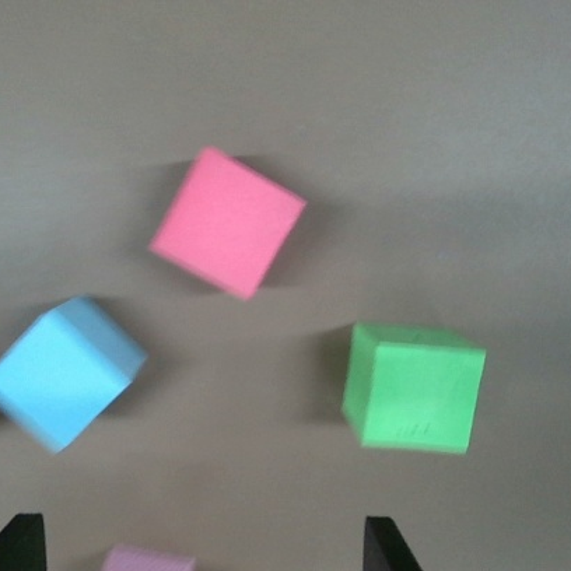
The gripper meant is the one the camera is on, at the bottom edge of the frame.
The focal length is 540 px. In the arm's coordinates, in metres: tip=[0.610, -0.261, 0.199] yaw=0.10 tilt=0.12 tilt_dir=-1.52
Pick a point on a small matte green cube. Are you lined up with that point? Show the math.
Small matte green cube: pixel (412, 384)
Going straight down, the gripper lands at: (224, 373)
Error right in the picture ≈ 0.107 m
Error up in the picture ≈ 0.008 m (as if seen from straight overhead; perspective puts the point's pixel below the landing spot)
Picture right, in the arm's axes = (cos(yaw), sin(yaw)) = (cos(0.10), sin(0.10)) = (0.995, 0.100)
Picture up, in the arm's axes = (-sin(yaw), cos(yaw)) = (-0.100, 0.995)
Move = error right × picture right + error up × picture up = 0.107 × (0.995, 0.100) + 0.008 × (-0.100, 0.995) = (0.106, 0.019) m
New position = tip + move = (0.610, -0.261) + (0.106, 0.019) = (0.716, -0.242) m
Length of the move = √(0.106² + 0.019²) = 0.108 m
Lined up (within 0.02 m)? 0.108 ≥ 0.02, so no
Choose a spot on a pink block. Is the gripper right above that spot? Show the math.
Pink block: pixel (226, 227)
Going straight down, the gripper lands at: (224, 373)
Error right in the picture ≈ 0.006 m
Error up in the picture ≈ 0.096 m
Picture right, in the arm's axes = (cos(yaw), sin(yaw)) = (cos(0.10), sin(0.10)) = (0.995, 0.100)
Picture up, in the arm's axes = (-sin(yaw), cos(yaw)) = (-0.100, 0.995)
Move = error right × picture right + error up × picture up = 0.006 × (0.995, 0.100) + 0.096 × (-0.100, 0.995) = (-0.004, 0.096) m
New position = tip + move = (0.610, -0.261) + (-0.004, 0.096) = (0.606, -0.165) m
Length of the move = √((-0.004)² + 0.096²) = 0.096 m
Lined up (within 0.02 m)? 0.096 ≥ 0.02, so no
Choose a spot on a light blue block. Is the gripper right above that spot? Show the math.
Light blue block: pixel (73, 363)
Going straight down, the gripper lands at: (224, 373)
Error right in the picture ≈ -0.081 m
Error up in the picture ≈ 0.023 m
Picture right, in the arm's axes = (cos(yaw), sin(yaw)) = (cos(0.10), sin(0.10)) = (0.995, 0.100)
Picture up, in the arm's axes = (-sin(yaw), cos(yaw)) = (-0.100, 0.995)
Move = error right × picture right + error up × picture up = -0.081 × (0.995, 0.100) + 0.023 × (-0.100, 0.995) = (-0.083, 0.015) m
New position = tip + move = (0.610, -0.261) + (-0.083, 0.015) = (0.527, -0.246) m
Length of the move = √((-0.083)² + 0.015²) = 0.084 m
Lined up (within 0.02 m)? 0.084 ≥ 0.02, so no
